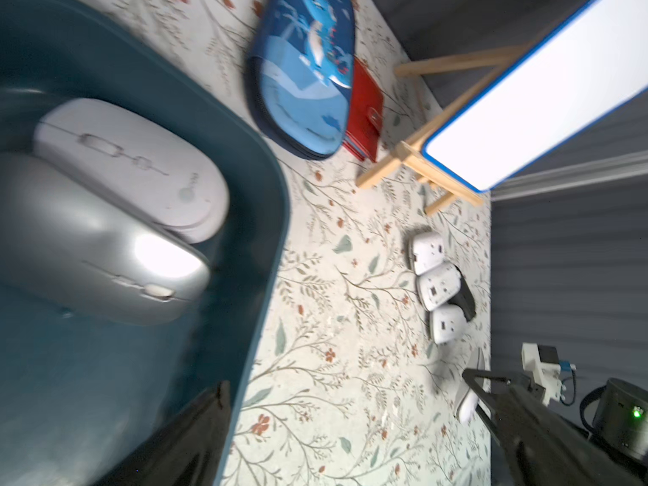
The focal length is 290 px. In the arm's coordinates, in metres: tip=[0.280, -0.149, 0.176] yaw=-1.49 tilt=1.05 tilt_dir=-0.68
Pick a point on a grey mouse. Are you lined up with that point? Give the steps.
Grey mouse: at (52, 239)
Spot straight below the gripper: (185, 353)
Offset right in the image ≈ -0.073 m
Offset up in the image ≈ 0.056 m
Image right, in the arm's axes = (cos(yaw), sin(yaw)) = (cos(-1.49), sin(-1.49)) = (0.081, -0.997)
Image up, in the arm's axes = (-sin(yaw), cos(yaw)) = (0.997, 0.081)
Move = offset right * image right + offset up * image up = -0.073 * (0.081, -0.997) + 0.056 * (0.997, 0.081) = (0.050, 0.077) m
Goal = tip + move = (0.280, -0.149) + (0.050, 0.077) = (0.330, -0.072) m
Distance to move = sqrt(0.050^2 + 0.077^2) = 0.092 m
Lined up (within 0.02 m)? 0.092 >= 0.02, so no
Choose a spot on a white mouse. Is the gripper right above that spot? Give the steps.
White mouse: at (120, 154)
Spot straight below the gripper: (185, 353)
Offset right in the image ≈ -0.054 m
Offset up in the image ≈ 0.107 m
Image right, in the arm's axes = (cos(yaw), sin(yaw)) = (cos(-1.49), sin(-1.49)) = (0.081, -0.997)
Image up, in the arm's axes = (-sin(yaw), cos(yaw)) = (0.997, 0.081)
Move = offset right * image right + offset up * image up = -0.054 * (0.081, -0.997) + 0.107 * (0.997, 0.081) = (0.102, 0.063) m
Goal = tip + move = (0.280, -0.149) + (0.102, 0.063) = (0.382, -0.086) m
Distance to move = sqrt(0.102^2 + 0.063^2) = 0.120 m
Lined up (within 0.02 m)? 0.120 >= 0.02, so no
